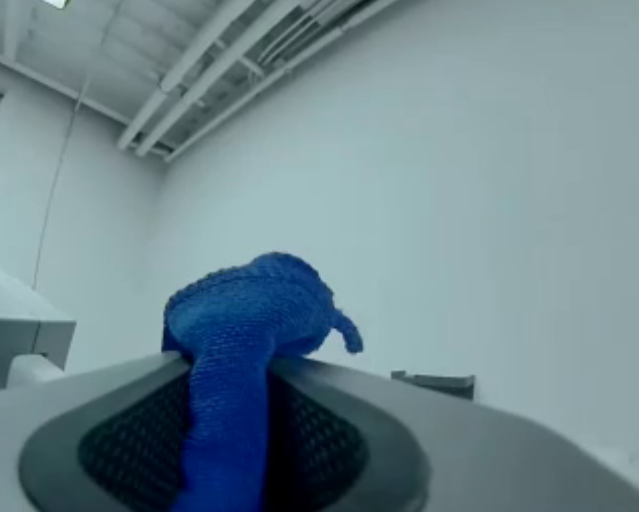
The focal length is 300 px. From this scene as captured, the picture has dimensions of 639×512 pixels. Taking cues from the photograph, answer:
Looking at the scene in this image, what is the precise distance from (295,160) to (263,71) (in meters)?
0.689

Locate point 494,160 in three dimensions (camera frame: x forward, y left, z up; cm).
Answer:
(76.5, -47.1, 23.2)

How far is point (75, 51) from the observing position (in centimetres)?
140.6

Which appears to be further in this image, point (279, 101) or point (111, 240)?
point (111, 240)

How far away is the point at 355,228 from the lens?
100.7 centimetres

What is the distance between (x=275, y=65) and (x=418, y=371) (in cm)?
159.3

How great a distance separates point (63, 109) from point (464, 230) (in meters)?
2.758

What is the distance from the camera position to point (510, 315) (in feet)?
2.203

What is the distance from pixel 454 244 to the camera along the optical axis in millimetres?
796

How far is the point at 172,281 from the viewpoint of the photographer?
172.2cm

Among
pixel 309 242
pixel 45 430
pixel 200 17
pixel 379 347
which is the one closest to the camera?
pixel 45 430

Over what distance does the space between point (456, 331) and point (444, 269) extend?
156 mm

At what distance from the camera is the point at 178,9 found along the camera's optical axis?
1312mm

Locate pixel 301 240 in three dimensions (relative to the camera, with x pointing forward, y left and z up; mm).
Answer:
(1146, 66, 55)

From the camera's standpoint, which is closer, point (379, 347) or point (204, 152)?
point (379, 347)

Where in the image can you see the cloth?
(238, 361)

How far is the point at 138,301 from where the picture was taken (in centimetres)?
199.9

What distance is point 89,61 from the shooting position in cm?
151.3
